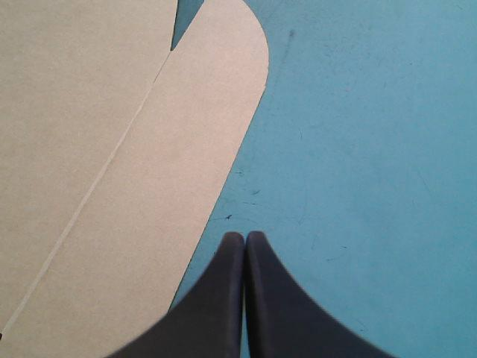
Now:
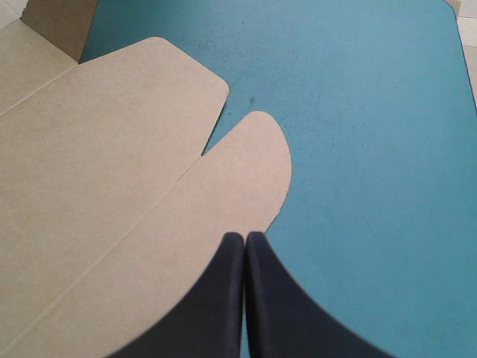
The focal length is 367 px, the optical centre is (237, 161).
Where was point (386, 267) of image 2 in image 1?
[438, 225]
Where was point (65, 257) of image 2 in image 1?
[94, 208]
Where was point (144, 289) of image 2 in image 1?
[175, 242]
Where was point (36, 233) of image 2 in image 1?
[63, 183]
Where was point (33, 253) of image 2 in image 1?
[61, 203]
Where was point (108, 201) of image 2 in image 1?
[135, 150]
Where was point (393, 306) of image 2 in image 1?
[443, 268]
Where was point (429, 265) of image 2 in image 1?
out of view
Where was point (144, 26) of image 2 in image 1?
out of view
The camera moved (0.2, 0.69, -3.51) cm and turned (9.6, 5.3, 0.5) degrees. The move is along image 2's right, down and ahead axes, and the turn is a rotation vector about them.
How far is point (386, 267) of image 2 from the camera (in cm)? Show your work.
In image 1: (438, 225)
Lens distortion: small
Corrected for the turn = (438, 225) rotated by (-9.6, -5.3, -0.5) degrees = (404, 285)
Parallax in x = 404 - 386 = 18 px
Pixels from centre = 404 - 237 = 167 px
Depth = (focal length * move right - pixels from centre * move ahead) / parallax = (367 * 0.2 - 167 * (-3.51)) / 18 = (73.4 - (-586.17)) / 18 = 659.57 / 18 = 36.6 cm
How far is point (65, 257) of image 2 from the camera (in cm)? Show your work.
In image 1: (94, 208)
Lens distortion: small
Corrected for the turn = (94, 208) rotated by (-9.6, -5.3, -0.5) degrees = (48, 278)
Parallax in y = 278 - 257 = 21 px
Pixels from centre = 278 - 161 = 117 px
Depth = (focal length * move down - pixels from centre * move ahead) / parallax = (367 * 0.69 - 117 * (-3.51)) / 21 = (253.23 - (-410.67)) / 21 = 663.9 / 21 = 31.6 cm
